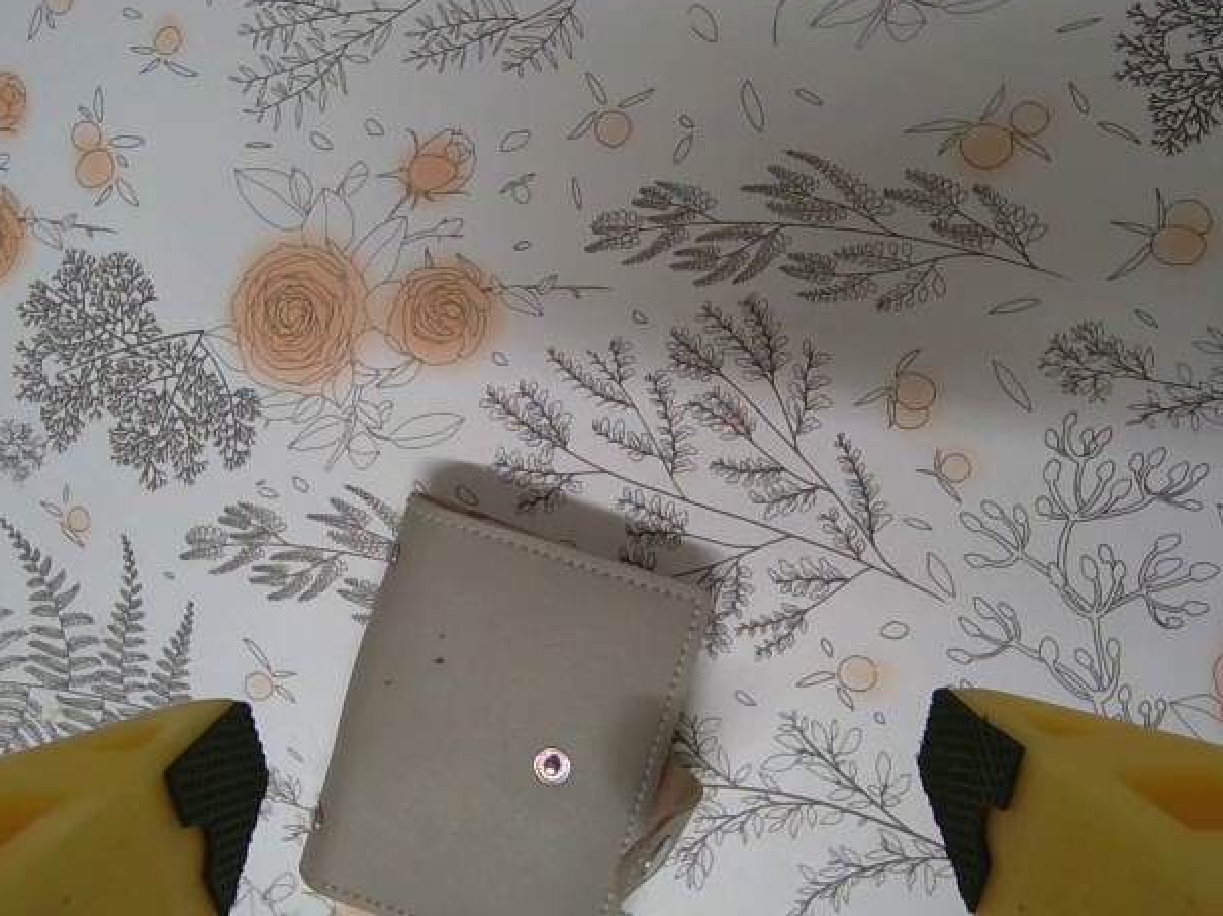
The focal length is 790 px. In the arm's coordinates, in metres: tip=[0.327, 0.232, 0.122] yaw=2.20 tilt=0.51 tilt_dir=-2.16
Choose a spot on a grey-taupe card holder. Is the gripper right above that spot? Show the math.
Grey-taupe card holder: at (502, 783)
Where the gripper would land: (663, 593)
Gap right in the image ≈ -0.041 m
Gap up in the image ≈ -0.047 m
Image right, in the arm's axes = (cos(yaw), sin(yaw)) = (cos(2.20), sin(2.20)) = (-0.589, 0.808)
Image up, in the arm's axes = (-sin(yaw), cos(yaw)) = (-0.808, -0.589)
Move = gap right × image right + gap up × image up = -0.041 × (-0.589, 0.808) + (-0.047) × (-0.808, -0.589) = (0.062, -0.005) m
New position = tip + move = (0.327, 0.232) + (0.062, -0.005) = (0.389, 0.227) m
Distance to move = √(0.062² + (-0.005)²) = 0.062 m
Lined up (within 0.02 m)? 0.062 ≥ 0.02, so no
